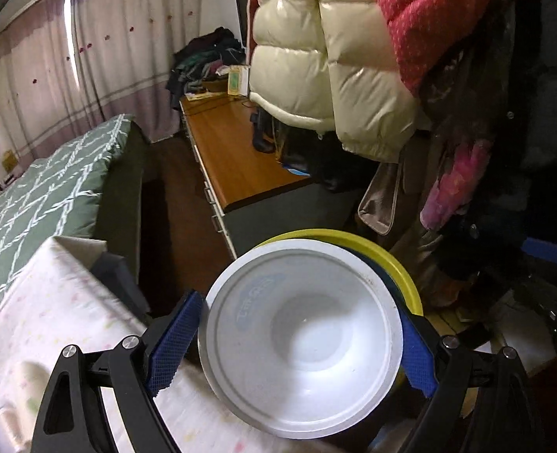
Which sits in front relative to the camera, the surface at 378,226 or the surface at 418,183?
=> The surface at 418,183
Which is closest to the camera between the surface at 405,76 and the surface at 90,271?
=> The surface at 405,76
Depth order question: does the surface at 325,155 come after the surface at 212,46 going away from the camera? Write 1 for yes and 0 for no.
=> 0
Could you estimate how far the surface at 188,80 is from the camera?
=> Approx. 162.3 cm
